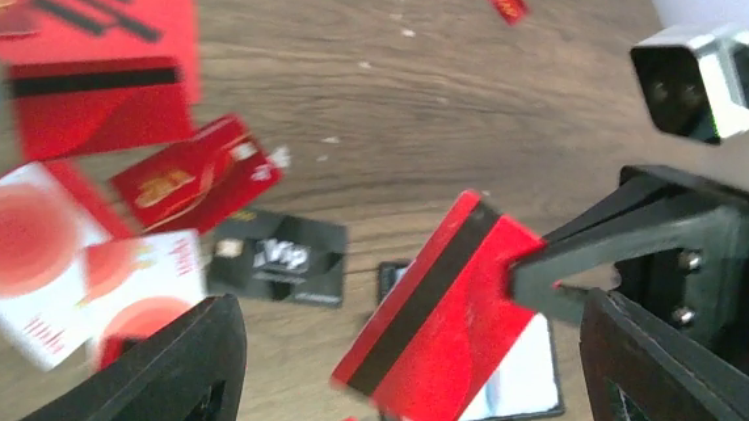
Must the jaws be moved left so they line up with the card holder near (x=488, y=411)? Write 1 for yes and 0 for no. 0
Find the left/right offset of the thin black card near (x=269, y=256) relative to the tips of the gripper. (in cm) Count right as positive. -8.5
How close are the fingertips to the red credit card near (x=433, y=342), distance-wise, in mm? 100
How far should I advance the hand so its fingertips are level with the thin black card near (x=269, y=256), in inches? 7.0
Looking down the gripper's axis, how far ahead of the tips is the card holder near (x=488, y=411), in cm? 16.1
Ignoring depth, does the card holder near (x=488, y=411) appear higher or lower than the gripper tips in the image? lower
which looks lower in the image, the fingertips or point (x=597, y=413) point (x=597, y=413)
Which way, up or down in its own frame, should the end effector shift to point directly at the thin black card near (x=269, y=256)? down
